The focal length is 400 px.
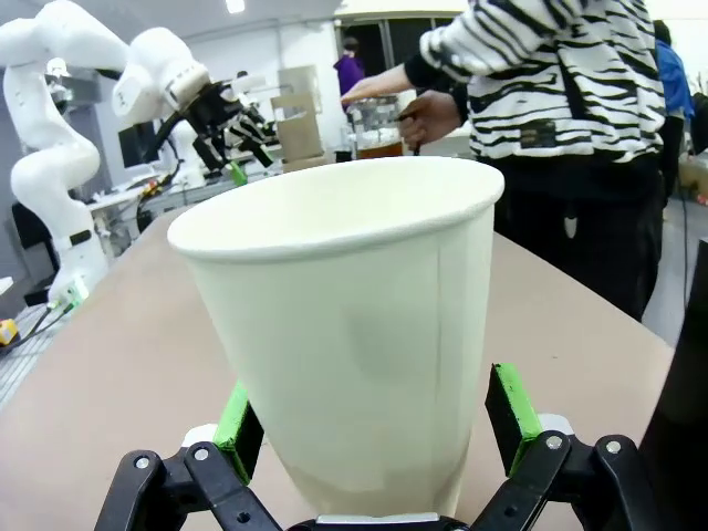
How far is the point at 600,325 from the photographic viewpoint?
0.939 feet

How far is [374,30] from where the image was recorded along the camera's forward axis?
5.826 m

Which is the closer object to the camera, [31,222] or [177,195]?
[177,195]

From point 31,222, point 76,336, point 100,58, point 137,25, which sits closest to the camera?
point 76,336

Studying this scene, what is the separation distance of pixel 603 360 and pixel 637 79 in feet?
1.276

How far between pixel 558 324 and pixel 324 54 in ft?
21.998

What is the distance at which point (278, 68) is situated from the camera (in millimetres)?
5857

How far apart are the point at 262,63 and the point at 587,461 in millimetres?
6843

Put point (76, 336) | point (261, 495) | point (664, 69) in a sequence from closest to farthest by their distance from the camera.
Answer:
point (261, 495) → point (76, 336) → point (664, 69)

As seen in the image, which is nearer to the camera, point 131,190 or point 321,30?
point 131,190

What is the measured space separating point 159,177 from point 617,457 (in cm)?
306.1

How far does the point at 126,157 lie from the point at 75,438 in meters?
3.398

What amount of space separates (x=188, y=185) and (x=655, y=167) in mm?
2289

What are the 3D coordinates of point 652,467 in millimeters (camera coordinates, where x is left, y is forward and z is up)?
(-121, 117, -78)

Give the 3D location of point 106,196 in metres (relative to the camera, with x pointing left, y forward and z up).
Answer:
(1.669, 2.322, 0.527)

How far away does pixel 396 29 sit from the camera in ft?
19.383

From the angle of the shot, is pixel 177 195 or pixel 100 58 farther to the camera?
pixel 177 195

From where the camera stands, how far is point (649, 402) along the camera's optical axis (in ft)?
0.660

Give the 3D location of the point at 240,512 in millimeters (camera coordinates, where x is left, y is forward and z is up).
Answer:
(25, 75, -52)

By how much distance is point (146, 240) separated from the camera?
2.501 feet

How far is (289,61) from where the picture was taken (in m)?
5.851

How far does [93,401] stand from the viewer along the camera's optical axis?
291mm

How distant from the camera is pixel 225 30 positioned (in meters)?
5.353
